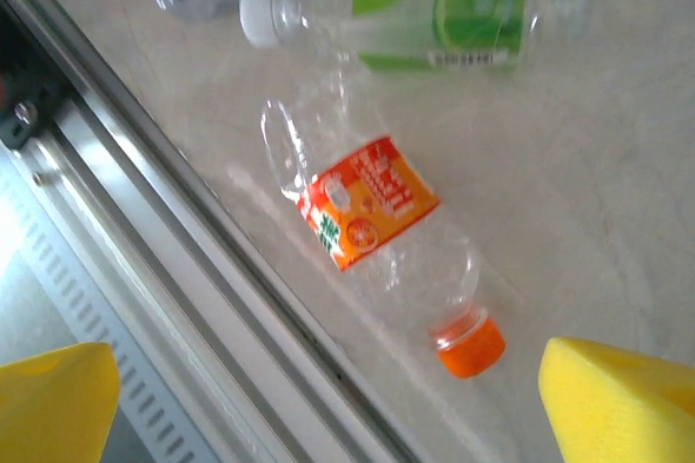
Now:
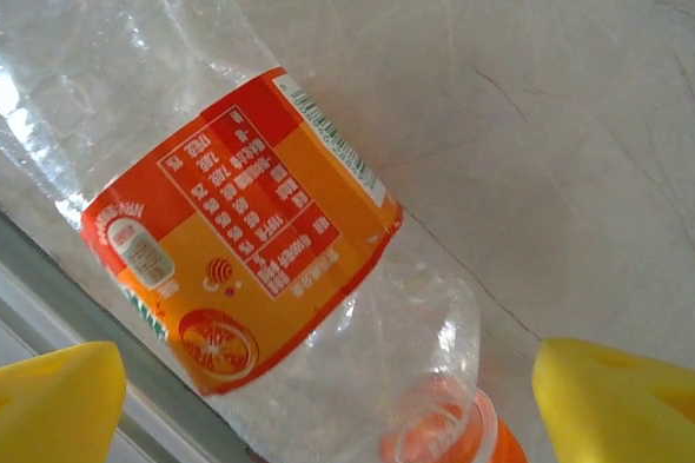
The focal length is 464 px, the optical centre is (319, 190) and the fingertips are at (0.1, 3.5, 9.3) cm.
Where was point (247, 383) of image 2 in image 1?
[372, 252]
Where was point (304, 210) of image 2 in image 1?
[400, 186]
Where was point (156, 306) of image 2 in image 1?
[338, 218]
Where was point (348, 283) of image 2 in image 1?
[417, 217]
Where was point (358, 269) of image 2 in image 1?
[421, 213]
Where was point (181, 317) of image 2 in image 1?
[349, 222]
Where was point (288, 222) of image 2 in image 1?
[394, 189]
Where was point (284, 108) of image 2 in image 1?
[394, 148]
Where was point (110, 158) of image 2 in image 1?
[329, 158]
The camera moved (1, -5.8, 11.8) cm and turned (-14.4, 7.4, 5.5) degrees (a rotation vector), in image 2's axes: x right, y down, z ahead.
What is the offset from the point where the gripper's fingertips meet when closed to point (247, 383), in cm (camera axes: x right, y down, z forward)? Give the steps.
In image 1: (372, 252)
Lens distortion: small
Corrected for the turn = (372, 252) rotated by (14.4, -7.4, -5.5) degrees = (312, 132)
Shift in y = 132 − 383 = -251 px
Pixels from centre = 132 − 190 = -58 px
Depth = (focal length × move down − pixels from centre × move ahead) ÷ shift = (464 × (-5.8) − (-58) × 11.8) ÷ (-251) = (-2691.2 − (-684.4)) ÷ (-251) = -2006.8 ÷ (-251) = 8.0 cm
Right of the camera = (x − centre x) × depth ÷ focal length = (247 − 319) × 8.0 ÷ 464 = -1.2 cm
Down from the camera = (y − centre y) × depth ÷ focal length = (383 − 190) × 8.0 ÷ 464 = 3.3 cm
Offset = (right, down, depth) − fingertips = (-1.2, 3.3, 8.0) − (0.1, 3.5, 9.3) = (-1.3, -0.2, -1.3) cm
Would the fingertips close on that exact spot? yes
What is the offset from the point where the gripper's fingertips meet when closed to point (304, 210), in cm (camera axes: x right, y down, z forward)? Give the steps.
In image 1: (400, 186)
Lens distortion: small
Corrected for the turn = (400, 186) rotated by (14.4, -7.4, -5.5) degrees = (334, 62)
Shift in y = 62 − 210 = -148 px
Pixels from centre = 62 − 190 = -128 px
Depth = (focal length × move down − pixels from centre × move ahead) ÷ shift = (464 × (-5.8) − (-128) × 11.8) ÷ (-148) = (-2691.2 − (-1510.4)) ÷ (-148) = -1180.8 ÷ (-148) = 8.0 cm
Right of the camera = (x − centre x) × depth ÷ focal length = (304 − 319) × 8.0 ÷ 464 = -0.3 cm
Down from the camera = (y − centre y) × depth ÷ focal length = (210 − 190) × 8.0 ÷ 464 = 0.3 cm
Offset = (right, down, depth) − fingertips = (-0.3, 0.3, 8.0) − (0.1, 3.5, 9.3) = (-0.4, -3.2, -1.3) cm
Would the fingertips close on that exact spot? no
